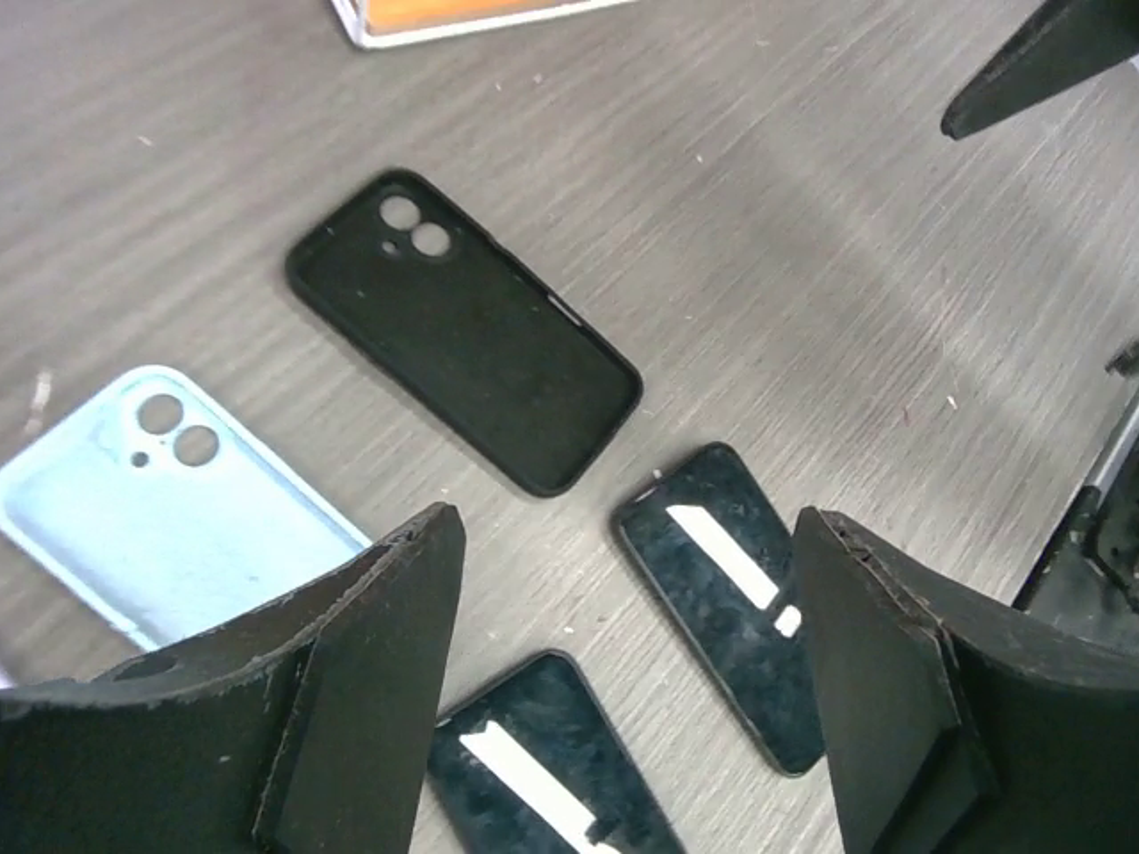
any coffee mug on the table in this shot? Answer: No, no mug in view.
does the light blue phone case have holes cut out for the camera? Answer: Yes, it does.
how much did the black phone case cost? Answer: Can't tell the price from a photo.
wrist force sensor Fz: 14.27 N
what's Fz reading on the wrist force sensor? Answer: Fz is reading 14.27 N.
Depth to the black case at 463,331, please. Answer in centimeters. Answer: 33.5cm
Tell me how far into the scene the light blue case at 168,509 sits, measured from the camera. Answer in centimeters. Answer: 27.9cm
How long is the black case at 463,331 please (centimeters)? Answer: 15.4cm
